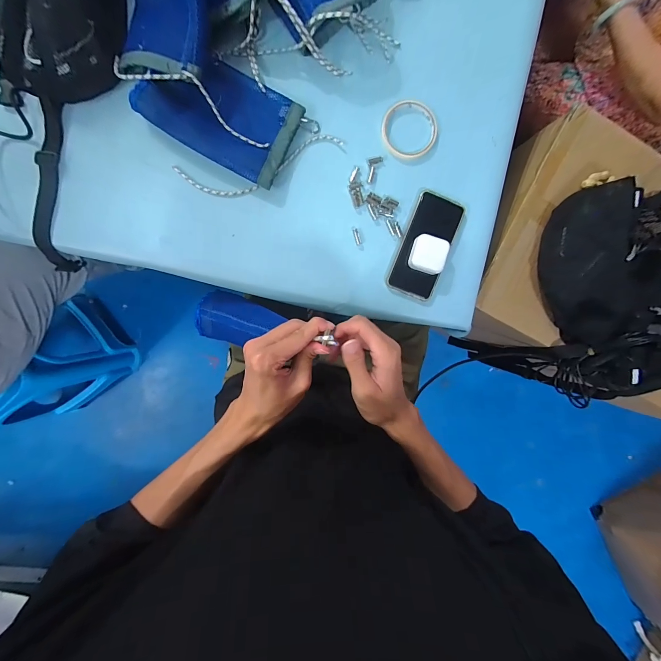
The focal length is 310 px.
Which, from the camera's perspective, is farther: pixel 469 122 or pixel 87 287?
pixel 87 287

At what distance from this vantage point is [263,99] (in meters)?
0.458

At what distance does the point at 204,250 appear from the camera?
1.580 feet

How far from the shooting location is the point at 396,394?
1.097 feet

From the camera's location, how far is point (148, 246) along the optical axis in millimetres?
475

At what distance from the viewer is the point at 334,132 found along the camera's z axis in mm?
482

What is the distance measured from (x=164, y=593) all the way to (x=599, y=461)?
1.767 metres

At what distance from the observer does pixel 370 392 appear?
32.1 centimetres

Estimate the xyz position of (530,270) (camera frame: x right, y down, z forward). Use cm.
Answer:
(36.5, -11.0, 55.8)

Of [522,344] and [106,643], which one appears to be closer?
[106,643]

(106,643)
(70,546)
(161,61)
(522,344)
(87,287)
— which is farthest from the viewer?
(87,287)

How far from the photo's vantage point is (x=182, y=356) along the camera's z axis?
4.211 feet

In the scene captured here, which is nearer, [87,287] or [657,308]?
[657,308]

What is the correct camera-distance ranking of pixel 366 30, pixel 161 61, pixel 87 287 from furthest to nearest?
pixel 87 287 → pixel 366 30 → pixel 161 61

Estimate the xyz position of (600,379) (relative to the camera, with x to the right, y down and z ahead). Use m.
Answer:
(0.496, 0.090, 0.562)

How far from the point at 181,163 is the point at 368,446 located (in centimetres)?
48.7

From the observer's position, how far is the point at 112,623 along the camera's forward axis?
0.202m

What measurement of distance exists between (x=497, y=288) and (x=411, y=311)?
175mm

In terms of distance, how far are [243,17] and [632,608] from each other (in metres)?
2.455

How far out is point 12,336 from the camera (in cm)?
64.5

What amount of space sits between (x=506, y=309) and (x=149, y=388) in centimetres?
129.6

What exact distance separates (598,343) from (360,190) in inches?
19.38

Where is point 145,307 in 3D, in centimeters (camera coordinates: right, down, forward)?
(-73.6, -9.2, 121.4)
